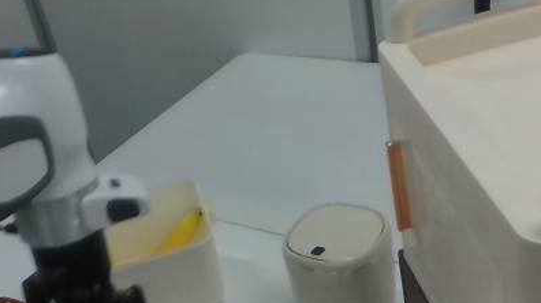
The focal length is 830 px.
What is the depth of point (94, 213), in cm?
78.2
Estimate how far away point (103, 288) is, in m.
0.822
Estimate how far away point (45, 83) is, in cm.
72.6
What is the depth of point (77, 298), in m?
0.841
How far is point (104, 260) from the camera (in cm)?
82.1
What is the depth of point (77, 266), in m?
0.799
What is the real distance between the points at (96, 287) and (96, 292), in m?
0.006
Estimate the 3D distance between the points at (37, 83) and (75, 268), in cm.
18.4
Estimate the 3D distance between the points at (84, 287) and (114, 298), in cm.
3.3
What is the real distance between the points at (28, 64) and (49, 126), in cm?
5.7
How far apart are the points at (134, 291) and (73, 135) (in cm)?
16.9
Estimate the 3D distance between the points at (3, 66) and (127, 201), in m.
0.172
